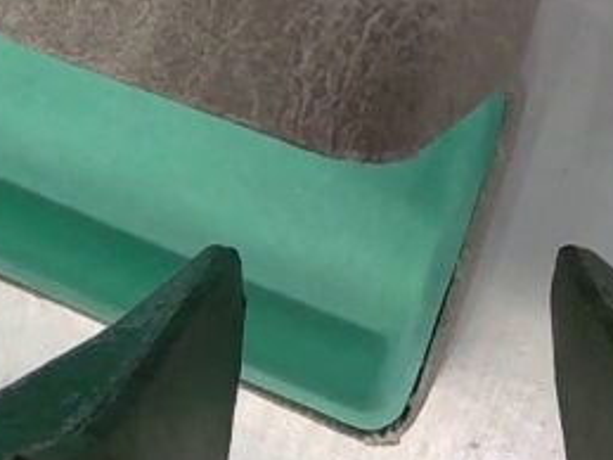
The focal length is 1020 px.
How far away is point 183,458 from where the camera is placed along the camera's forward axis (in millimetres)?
109

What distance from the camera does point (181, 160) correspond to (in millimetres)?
187

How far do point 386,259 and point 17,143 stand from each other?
0.075 metres

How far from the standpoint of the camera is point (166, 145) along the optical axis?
18.7 centimetres

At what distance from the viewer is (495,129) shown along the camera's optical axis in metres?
0.161

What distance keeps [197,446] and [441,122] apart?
0.046m

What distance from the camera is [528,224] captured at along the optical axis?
0.167 m

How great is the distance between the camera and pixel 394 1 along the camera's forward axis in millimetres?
84

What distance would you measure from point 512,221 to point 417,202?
16mm

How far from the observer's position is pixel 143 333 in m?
0.109

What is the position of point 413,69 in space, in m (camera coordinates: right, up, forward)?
(0.009, 0.014, 0.087)

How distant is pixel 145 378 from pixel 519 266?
88 mm

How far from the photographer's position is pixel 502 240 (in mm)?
169

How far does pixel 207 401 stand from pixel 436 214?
0.063 metres

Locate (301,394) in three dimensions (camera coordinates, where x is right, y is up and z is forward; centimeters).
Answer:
(0.0, -2.7, 17.4)

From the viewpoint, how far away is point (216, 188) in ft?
0.607

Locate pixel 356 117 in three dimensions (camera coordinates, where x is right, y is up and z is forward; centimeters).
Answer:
(0.4, 1.0, 8.7)

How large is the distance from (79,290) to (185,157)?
0.030m
